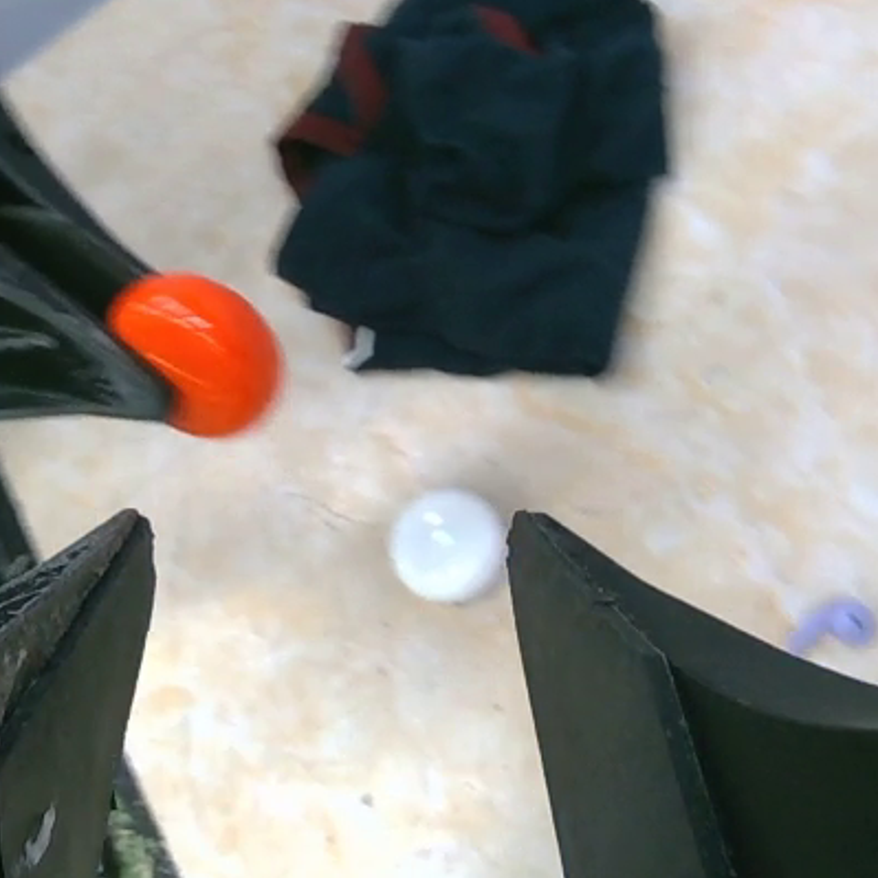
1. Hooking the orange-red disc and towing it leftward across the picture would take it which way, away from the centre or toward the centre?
away from the centre
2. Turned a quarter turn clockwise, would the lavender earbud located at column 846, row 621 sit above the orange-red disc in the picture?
no
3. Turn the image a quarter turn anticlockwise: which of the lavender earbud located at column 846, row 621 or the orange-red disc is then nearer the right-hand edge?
the lavender earbud
